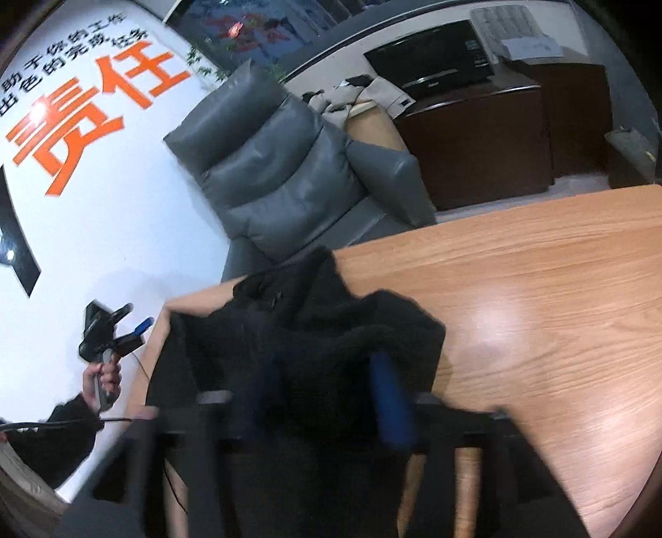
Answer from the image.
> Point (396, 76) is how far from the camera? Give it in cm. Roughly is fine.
Approx. 76 centimetres
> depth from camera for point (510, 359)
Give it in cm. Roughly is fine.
Approx. 15 centimetres
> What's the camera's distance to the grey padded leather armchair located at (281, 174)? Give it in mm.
Approx. 931 millimetres
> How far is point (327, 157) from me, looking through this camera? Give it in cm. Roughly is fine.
Approx. 89 centimetres
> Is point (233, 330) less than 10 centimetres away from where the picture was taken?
Nope
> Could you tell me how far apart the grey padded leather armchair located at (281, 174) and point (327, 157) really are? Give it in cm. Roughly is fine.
Approx. 19 centimetres
